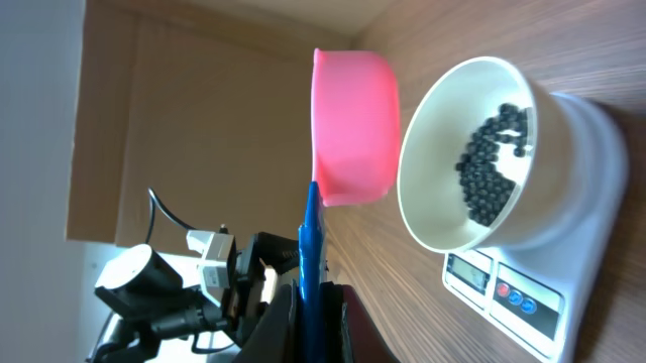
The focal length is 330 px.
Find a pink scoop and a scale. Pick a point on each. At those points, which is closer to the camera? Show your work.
Pink scoop: pixel (355, 100), depth: about 12.5 cm
Scale: pixel (523, 282), depth: about 28.0 cm
Compare the depths: 12.5 < 28.0
Closer to the camera: pink scoop
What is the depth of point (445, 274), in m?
0.384
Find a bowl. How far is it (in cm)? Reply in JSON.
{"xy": [486, 84], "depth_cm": 29.1}
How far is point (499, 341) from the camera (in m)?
0.319
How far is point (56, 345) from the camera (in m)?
2.285
